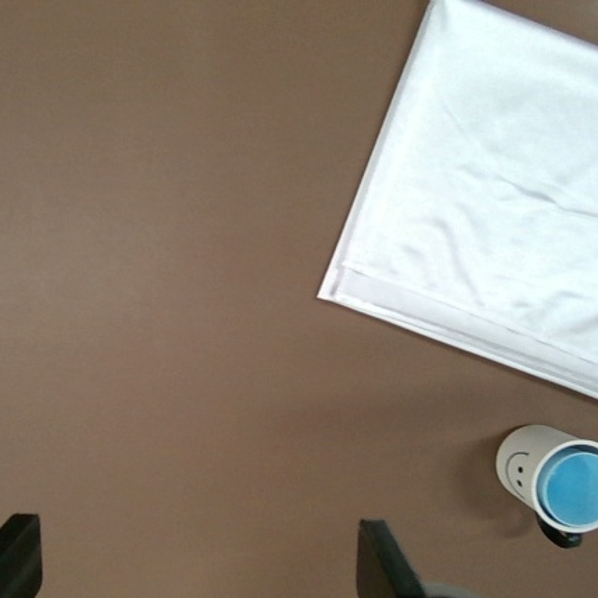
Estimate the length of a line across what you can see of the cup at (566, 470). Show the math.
Actual span ≈ 9.1 cm
Edge pixels: (527, 505), (597, 444)
Span in pixels = √((597 − 527)² + (505 − 444)²) = 93 px
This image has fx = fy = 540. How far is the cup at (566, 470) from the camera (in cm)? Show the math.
Distance from the camera = focal length × actual span / span in pixels = 540 × 9.1 / 93 = 52.8 cm
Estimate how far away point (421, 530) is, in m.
0.624
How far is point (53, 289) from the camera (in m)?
0.599
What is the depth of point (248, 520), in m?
0.621
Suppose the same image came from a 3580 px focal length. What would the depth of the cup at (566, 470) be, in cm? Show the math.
Distance from the camera = focal length × actual span / span in pixels = 3580 × 9.1 / 93 = 350.3 cm
